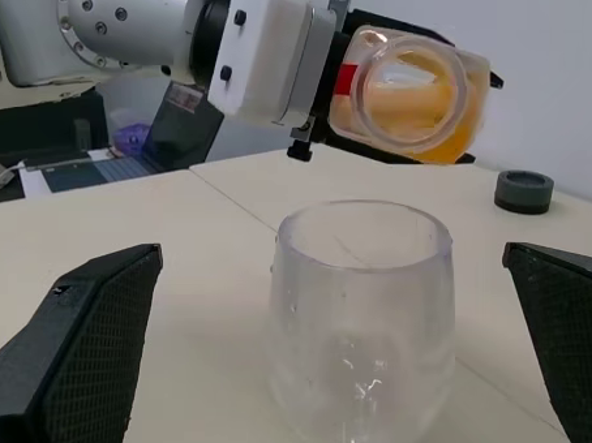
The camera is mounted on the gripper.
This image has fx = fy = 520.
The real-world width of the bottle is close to 5 cm.
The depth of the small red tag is 19 cm.
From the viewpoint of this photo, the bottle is 18 cm away.
